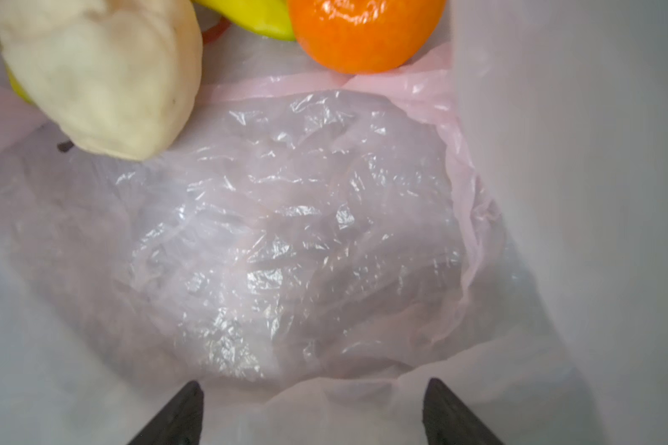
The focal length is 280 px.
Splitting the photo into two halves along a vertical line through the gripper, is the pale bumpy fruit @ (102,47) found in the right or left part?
left

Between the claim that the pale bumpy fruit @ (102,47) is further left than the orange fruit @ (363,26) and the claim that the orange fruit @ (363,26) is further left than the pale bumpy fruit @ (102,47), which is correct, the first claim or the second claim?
the first claim

